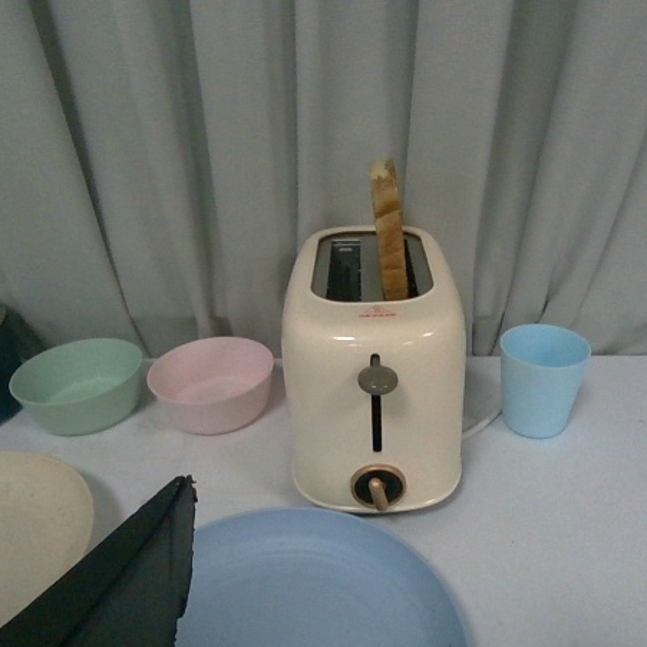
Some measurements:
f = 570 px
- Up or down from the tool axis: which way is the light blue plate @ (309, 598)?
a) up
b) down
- b
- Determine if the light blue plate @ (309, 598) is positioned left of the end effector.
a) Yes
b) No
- a
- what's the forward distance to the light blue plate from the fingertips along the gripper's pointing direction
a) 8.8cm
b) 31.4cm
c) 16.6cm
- c
